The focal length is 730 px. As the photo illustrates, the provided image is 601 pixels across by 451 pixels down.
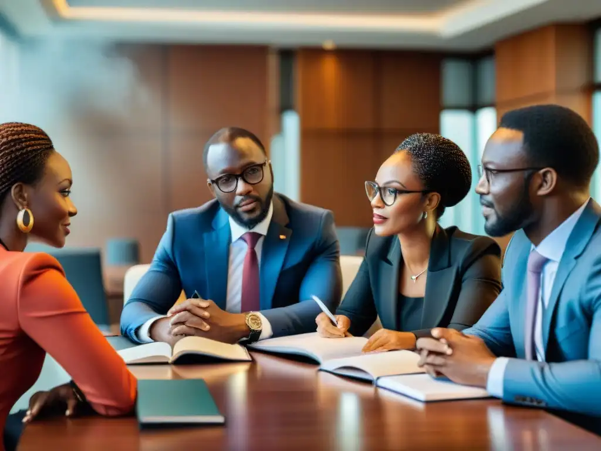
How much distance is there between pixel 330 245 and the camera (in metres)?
2.53

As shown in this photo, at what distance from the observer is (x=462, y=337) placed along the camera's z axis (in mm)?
1503

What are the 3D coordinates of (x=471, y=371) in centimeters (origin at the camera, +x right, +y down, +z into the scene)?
(33, 29, 143)

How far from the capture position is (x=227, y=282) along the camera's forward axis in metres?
2.47

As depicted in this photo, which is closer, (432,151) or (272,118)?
(432,151)

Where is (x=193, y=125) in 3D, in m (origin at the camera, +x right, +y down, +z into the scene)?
(-1.32, -1.24, 9.03)

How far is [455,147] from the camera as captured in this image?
2.12 metres

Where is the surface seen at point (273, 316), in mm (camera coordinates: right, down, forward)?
(-79, 269, 2160)

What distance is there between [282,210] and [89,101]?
6.83 meters

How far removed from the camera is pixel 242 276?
8.07ft

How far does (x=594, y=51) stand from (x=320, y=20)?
3.09m

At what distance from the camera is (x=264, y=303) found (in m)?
2.45

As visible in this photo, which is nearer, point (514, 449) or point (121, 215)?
point (514, 449)

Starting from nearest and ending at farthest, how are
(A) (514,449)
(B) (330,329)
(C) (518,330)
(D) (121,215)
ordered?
1. (A) (514,449)
2. (C) (518,330)
3. (B) (330,329)
4. (D) (121,215)

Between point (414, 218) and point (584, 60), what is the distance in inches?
274

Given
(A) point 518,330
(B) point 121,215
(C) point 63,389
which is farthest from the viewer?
(B) point 121,215

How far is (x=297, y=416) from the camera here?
50.7 inches

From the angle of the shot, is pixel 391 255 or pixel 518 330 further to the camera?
pixel 391 255

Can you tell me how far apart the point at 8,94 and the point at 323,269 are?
23.5ft

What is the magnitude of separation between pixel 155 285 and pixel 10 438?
833 millimetres

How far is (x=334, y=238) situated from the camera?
256 centimetres

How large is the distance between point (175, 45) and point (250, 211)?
7.14 meters

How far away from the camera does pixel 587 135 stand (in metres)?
1.50
